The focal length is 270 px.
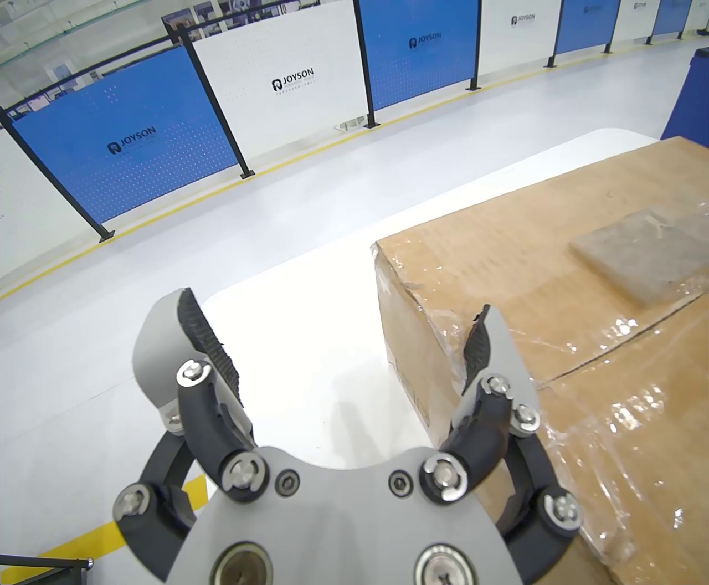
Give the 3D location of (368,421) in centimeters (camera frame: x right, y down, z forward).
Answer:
(2.3, 11.8, 25.4)

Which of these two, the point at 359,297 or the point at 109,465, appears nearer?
the point at 359,297

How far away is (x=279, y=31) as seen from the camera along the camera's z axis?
6.793ft

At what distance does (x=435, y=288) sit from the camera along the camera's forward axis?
0.476ft

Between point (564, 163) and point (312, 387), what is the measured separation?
0.631m

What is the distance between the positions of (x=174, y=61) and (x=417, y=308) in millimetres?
2868

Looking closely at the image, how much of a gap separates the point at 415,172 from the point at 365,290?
1.923 meters

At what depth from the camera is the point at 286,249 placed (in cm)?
163.0

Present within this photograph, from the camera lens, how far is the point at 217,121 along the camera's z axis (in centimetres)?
224.3

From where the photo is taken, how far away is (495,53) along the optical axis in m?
3.014

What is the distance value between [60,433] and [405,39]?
397.1 centimetres

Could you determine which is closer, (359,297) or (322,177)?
(359,297)

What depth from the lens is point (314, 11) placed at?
208.6cm

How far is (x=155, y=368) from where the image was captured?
7.5 centimetres

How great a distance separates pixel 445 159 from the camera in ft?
6.625

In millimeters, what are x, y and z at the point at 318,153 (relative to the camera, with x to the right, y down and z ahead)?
(-258, -1443, 2589)
